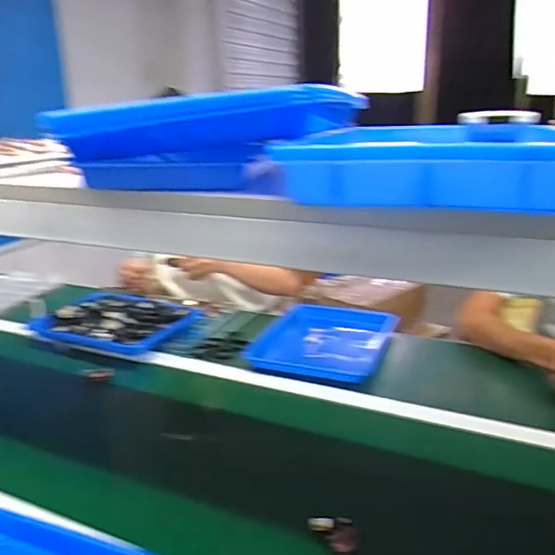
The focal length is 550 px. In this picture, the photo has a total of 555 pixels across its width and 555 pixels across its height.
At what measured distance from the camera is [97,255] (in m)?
2.722

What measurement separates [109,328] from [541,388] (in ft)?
2.727

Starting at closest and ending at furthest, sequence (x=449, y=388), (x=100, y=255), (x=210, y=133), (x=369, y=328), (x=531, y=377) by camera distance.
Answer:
(x=210, y=133)
(x=531, y=377)
(x=369, y=328)
(x=449, y=388)
(x=100, y=255)

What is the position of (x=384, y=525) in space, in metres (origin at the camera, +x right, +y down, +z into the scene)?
(0.240, 0.556, 1.223)

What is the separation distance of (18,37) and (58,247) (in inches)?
37.84

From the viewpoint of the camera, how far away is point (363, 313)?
3.950 ft

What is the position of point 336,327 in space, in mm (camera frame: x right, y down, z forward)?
(127, 107, 1169)

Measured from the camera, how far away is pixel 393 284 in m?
2.422

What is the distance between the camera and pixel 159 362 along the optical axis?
1.076 metres

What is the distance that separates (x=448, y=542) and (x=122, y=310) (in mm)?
862

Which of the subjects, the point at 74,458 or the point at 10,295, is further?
the point at 10,295

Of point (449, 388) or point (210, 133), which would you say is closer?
point (210, 133)

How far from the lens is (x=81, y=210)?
550 millimetres

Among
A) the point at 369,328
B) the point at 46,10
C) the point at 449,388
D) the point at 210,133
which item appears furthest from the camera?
the point at 46,10

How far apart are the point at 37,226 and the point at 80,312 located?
0.627 meters

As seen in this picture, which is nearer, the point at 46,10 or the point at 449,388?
the point at 449,388

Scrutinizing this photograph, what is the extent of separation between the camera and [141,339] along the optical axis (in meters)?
1.102

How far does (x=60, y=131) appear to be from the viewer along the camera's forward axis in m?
0.459

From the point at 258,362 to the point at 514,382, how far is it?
50.7 cm

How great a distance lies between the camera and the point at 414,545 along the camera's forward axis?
4.080ft

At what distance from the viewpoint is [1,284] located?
1441 mm

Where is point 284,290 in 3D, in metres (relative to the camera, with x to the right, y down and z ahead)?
(0.017, 0.029, 1.255)

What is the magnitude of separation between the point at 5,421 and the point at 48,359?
22.5 cm
